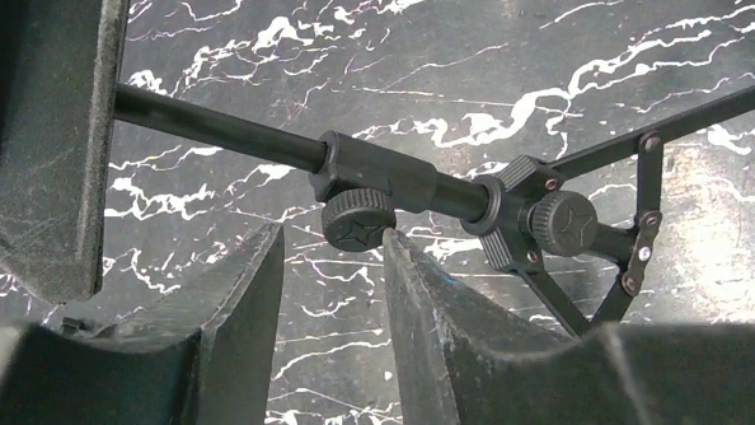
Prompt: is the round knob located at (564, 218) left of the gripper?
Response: no

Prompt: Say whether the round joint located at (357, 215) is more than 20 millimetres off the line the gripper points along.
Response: no

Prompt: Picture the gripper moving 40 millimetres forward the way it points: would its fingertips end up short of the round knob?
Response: no

